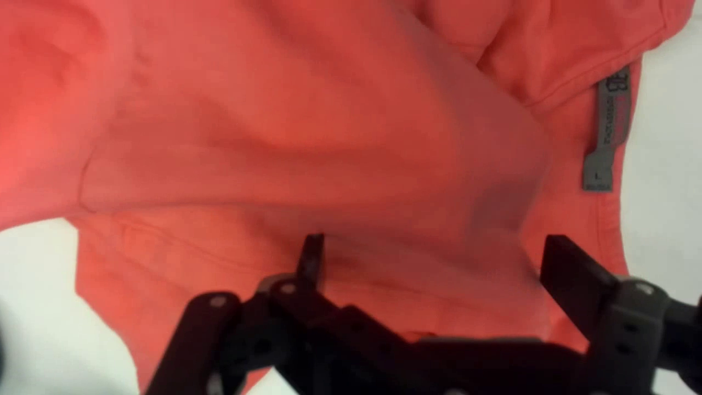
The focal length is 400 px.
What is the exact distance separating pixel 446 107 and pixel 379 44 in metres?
0.04

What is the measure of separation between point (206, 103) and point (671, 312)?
171 millimetres

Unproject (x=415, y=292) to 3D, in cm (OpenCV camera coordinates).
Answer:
(2.6, 3.9, 16.8)

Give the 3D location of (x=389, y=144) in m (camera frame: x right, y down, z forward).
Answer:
(0.013, -0.021, 0.151)

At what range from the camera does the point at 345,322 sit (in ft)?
0.31

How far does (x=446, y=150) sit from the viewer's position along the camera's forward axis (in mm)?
150

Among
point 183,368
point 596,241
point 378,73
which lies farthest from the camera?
point 596,241

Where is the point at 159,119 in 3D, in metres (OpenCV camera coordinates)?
(-0.081, -0.033, 0.168)

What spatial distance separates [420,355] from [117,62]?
169 mm

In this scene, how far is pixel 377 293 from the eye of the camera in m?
0.17

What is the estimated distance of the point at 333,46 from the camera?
0.15 meters

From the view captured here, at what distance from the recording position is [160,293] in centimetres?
19.7

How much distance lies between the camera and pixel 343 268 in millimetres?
166

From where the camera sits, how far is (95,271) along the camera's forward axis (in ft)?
0.74

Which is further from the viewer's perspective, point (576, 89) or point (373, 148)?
point (576, 89)

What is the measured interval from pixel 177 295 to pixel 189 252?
2.4cm

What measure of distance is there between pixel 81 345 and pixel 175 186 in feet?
0.54

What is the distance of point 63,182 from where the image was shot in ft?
0.58

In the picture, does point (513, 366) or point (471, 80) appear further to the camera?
point (471, 80)

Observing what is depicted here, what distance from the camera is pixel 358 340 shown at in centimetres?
8.7

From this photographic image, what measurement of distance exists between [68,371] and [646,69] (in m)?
0.38

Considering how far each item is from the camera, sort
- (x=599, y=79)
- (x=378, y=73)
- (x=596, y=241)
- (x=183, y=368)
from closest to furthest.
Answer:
(x=183, y=368), (x=378, y=73), (x=599, y=79), (x=596, y=241)

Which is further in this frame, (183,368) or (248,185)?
(248,185)
